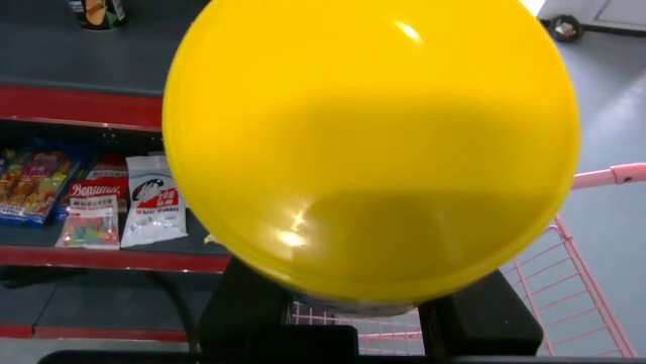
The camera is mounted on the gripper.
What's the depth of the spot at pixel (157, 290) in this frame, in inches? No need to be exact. 40 in.
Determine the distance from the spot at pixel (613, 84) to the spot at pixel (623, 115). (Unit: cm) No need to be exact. 40 cm.
